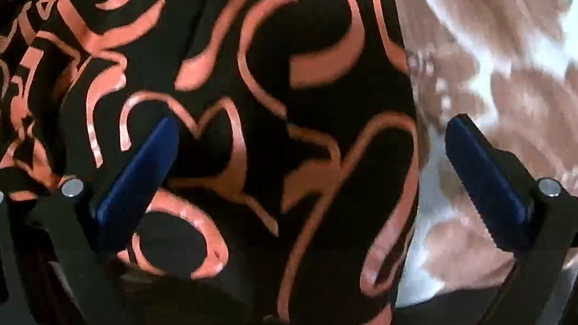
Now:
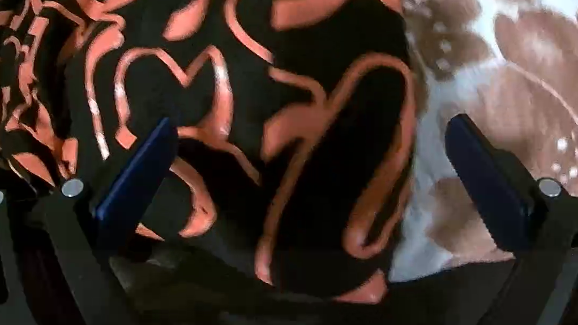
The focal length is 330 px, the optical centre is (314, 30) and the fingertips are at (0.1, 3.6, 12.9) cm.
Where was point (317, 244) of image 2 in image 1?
[334, 286]
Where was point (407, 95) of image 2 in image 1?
[414, 153]
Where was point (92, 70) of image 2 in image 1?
[93, 111]
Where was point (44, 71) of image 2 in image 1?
[39, 106]
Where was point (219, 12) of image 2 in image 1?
[231, 63]
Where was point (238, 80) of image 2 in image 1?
[252, 134]
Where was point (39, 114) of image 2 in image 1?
[35, 150]
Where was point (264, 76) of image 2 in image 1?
[280, 132]
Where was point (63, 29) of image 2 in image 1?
[58, 61]
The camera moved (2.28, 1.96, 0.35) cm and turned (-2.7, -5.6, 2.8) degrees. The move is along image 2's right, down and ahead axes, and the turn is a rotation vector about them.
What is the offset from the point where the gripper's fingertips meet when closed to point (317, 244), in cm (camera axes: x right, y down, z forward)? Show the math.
Match in image 1: (334, 286)
Lens distortion: too large to triangulate
Depth by eye ≈ 10.8 cm
Right of the camera ≈ 0.1 cm
Down from the camera ≈ 8.2 cm
From the fingertips = (right, down, depth) − fingertips = (0.1, 8.2, 10.8) − (0.1, 3.6, 12.9) = (0.0, 4.6, -2.1) cm
Between the fingers? no
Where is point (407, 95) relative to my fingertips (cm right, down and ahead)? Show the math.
Match in image 1: (414, 153)
Lens distortion: too large to triangulate
Depth by eye ≈ 13.5 cm
Right of the camera ≈ 4.0 cm
Down from the camera ≈ 2.8 cm
From the fingertips = (right, down, depth) − fingertips = (4.0, 2.8, 13.5) − (0.1, 3.6, 12.9) = (3.9, -0.8, 0.6) cm
Between the fingers? maybe
